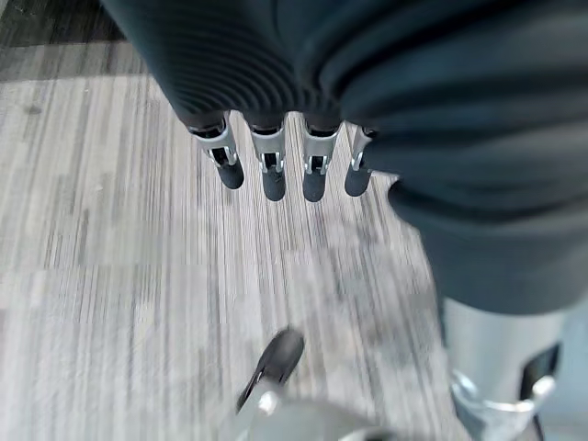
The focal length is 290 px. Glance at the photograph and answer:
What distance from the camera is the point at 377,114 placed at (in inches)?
2.40

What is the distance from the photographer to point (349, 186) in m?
0.17

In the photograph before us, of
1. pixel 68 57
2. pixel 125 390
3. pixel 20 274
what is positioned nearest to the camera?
pixel 125 390

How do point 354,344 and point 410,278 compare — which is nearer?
point 354,344

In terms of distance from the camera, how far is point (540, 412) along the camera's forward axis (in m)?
0.51

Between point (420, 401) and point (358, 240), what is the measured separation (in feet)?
1.11

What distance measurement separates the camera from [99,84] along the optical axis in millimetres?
747

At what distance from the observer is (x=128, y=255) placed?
60.3 cm

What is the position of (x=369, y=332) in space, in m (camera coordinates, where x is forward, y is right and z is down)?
(0.588, 0.141, 0.196)

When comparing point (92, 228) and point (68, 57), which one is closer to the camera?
point (92, 228)

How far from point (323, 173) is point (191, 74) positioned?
10.5cm

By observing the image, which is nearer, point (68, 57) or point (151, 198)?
point (151, 198)

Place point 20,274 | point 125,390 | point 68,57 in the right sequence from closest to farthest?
point 125,390, point 20,274, point 68,57

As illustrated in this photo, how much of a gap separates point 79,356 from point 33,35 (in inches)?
35.11

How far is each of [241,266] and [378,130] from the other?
1.870 ft

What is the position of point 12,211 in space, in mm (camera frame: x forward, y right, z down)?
(617, -620, -53)

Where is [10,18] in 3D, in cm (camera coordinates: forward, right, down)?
(80.9, -84.3, -63.3)

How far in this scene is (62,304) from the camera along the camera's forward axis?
0.56m

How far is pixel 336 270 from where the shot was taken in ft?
2.05

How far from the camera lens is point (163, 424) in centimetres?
50.7

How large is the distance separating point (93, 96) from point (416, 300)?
0.93 m

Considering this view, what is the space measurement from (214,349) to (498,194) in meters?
0.58

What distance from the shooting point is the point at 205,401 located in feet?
1.72
